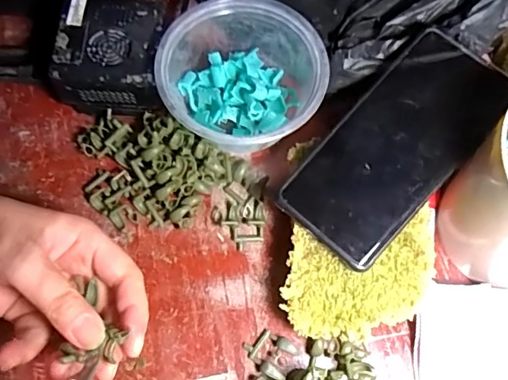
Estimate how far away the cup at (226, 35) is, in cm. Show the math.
Opposite edges: (153, 72), (329, 72)
True size: about 13.1 cm
Apparent size = 329 - 153 = 176 px
Focal length: about 470 px
Depth = focal length * true size / apparent size = 470 * 13.1 / 176 = 35.0 cm
